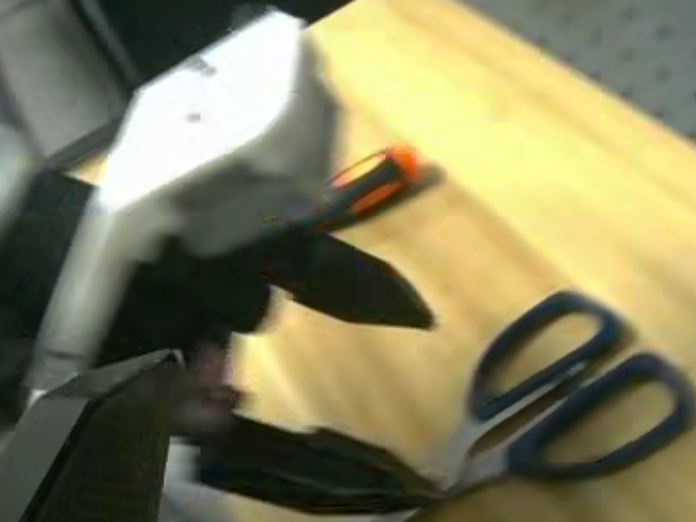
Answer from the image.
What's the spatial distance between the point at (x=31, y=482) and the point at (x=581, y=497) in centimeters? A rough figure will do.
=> roughly 26 cm
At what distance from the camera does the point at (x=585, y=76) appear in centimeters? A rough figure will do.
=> roughly 44 cm
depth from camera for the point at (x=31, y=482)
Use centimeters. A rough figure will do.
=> roughly 7 cm
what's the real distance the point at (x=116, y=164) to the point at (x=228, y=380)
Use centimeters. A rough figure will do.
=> roughly 6 cm
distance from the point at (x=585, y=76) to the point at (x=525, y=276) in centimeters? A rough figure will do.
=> roughly 15 cm
